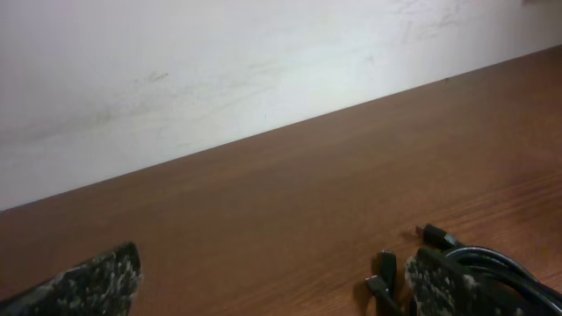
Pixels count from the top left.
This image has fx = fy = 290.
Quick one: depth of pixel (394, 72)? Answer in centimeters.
67.5 cm
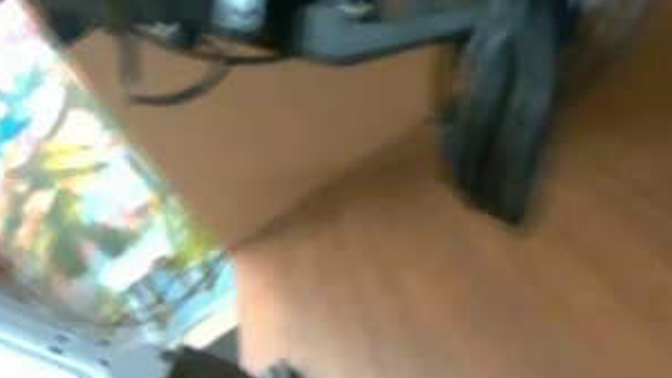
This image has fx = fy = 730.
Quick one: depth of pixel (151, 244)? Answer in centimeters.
275.4 cm
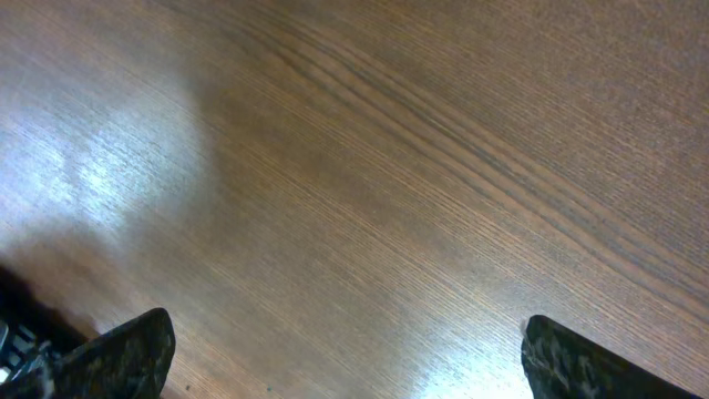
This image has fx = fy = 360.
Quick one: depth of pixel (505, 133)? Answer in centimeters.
23.8 cm
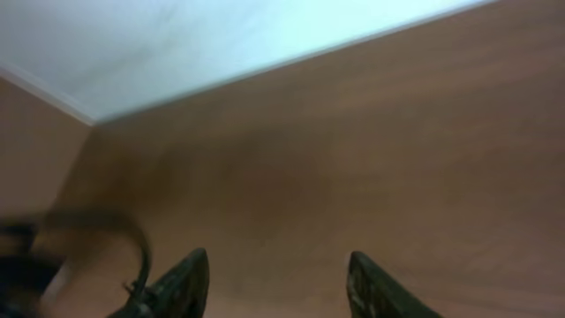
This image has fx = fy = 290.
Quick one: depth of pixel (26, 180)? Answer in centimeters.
72.1 cm
